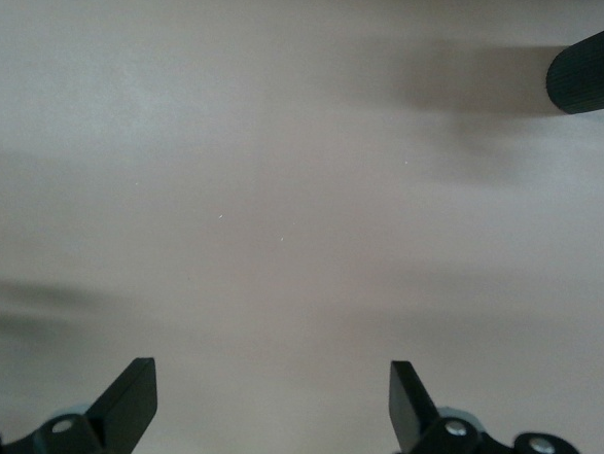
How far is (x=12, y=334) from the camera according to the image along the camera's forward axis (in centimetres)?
61.5

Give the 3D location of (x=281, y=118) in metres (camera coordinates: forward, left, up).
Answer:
(0.570, 0.030, 0.155)

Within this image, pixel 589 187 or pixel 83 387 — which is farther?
pixel 83 387

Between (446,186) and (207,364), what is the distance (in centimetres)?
45.7

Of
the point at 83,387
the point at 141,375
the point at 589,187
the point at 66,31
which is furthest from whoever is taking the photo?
the point at 83,387

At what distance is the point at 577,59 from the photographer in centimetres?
49.1

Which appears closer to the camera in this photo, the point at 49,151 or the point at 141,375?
the point at 141,375

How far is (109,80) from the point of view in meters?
0.559

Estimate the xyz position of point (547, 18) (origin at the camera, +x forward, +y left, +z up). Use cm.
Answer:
(55.3, -34.6, 29.4)

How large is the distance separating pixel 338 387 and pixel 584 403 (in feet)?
1.331

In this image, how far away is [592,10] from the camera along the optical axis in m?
0.552

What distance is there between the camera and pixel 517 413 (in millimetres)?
644

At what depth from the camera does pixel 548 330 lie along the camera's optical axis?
2.046ft

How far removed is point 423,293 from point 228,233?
31.1 cm

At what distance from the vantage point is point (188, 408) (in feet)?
2.092

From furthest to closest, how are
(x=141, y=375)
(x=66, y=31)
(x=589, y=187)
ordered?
(x=589, y=187) → (x=66, y=31) → (x=141, y=375)

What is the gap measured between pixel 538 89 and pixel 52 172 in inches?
28.15

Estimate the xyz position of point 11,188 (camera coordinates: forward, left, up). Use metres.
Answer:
(0.581, 0.427, 0.056)

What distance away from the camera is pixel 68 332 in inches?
24.23

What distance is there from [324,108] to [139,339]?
450 millimetres

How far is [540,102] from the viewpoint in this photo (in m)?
0.570

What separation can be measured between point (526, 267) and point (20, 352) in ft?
2.620
